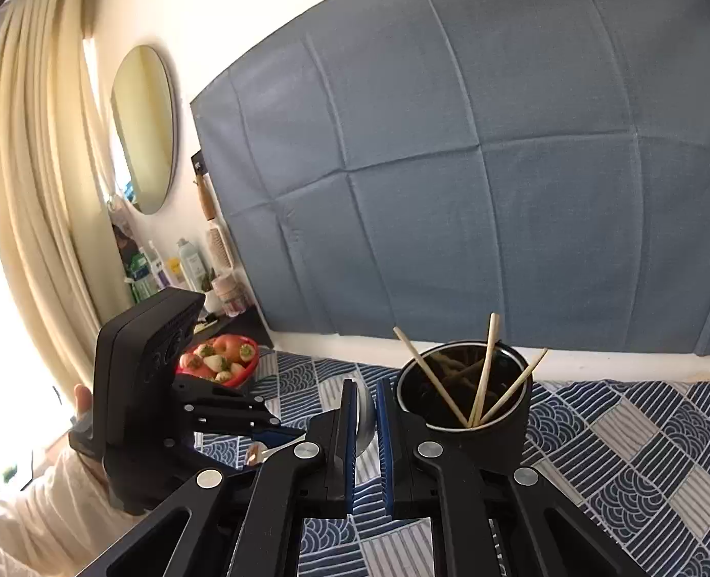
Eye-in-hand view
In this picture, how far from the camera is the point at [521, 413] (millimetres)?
Its depth is about 176mm.
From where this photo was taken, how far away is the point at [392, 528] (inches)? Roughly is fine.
10in from the camera.
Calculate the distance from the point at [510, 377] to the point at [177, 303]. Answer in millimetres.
They're about 244mm apart.
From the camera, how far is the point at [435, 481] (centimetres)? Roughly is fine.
7cm, roughly.
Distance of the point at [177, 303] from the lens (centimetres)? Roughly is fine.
It's 16cm away.
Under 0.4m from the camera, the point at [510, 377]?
Yes.
